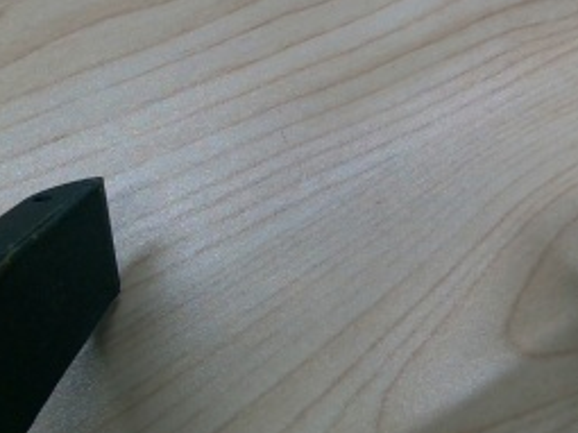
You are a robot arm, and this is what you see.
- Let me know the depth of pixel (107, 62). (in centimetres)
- 15.8 centimetres
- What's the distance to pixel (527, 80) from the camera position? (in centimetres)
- 15.4 centimetres
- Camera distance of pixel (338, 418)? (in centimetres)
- 12.3 centimetres
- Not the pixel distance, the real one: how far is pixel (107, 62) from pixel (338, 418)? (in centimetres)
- 12.7 centimetres
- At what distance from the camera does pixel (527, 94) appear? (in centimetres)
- 15.2 centimetres
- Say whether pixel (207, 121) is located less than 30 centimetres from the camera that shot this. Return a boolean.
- true
